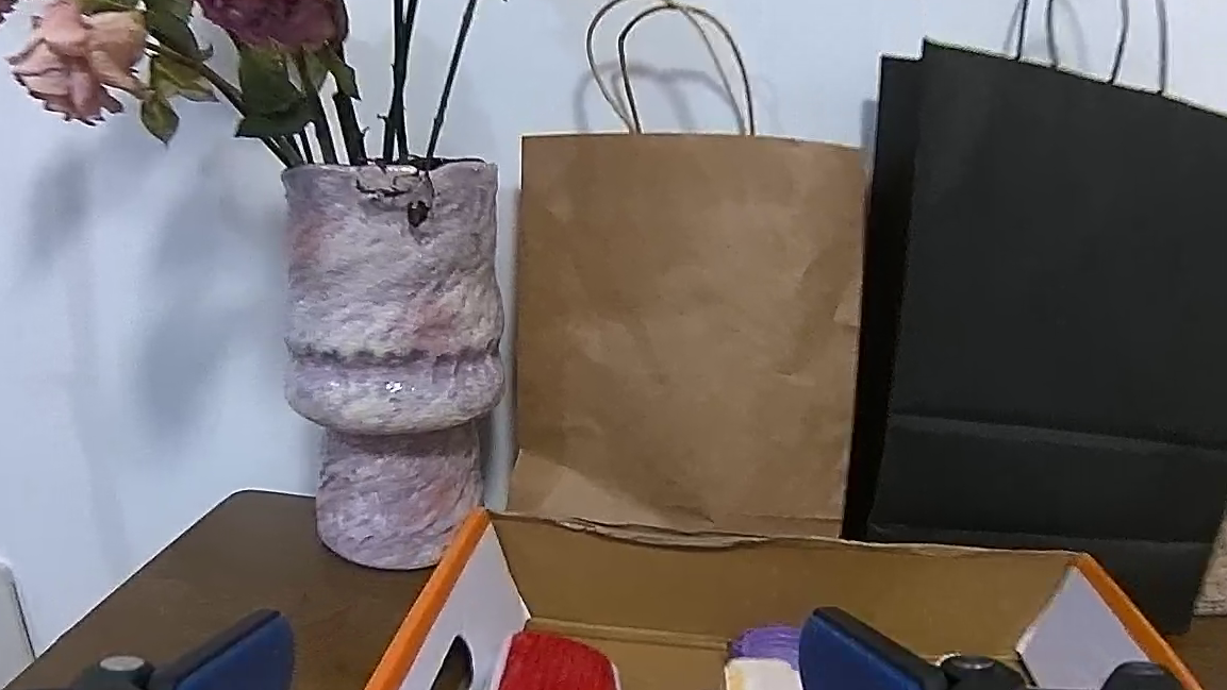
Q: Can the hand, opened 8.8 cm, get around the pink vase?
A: no
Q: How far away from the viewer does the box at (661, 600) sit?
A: 40.5 cm
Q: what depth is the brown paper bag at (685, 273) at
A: 44.2 cm
